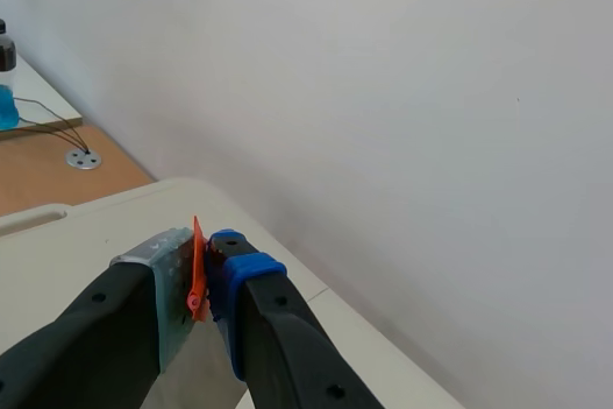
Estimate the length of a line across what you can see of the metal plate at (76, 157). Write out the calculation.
Physical size ≈ 7.3 cm
Opposite edges: (65, 156), (100, 161)
Apparent size = √((100 - 65)² + (161 - 156)²) = 35 px
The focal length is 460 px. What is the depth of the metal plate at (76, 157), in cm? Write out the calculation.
Distance from the camera = focal length × physical size / apparent size = 460 × 7.3 / 35 = 95.9 cm
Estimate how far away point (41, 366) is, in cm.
6.7
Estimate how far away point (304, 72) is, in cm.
66.4
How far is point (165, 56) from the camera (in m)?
0.85
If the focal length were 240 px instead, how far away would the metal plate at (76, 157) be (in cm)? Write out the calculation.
Distance from the camera = focal length × physical size / apparent size = 240 × 7.3 / 35 = 50.1 cm
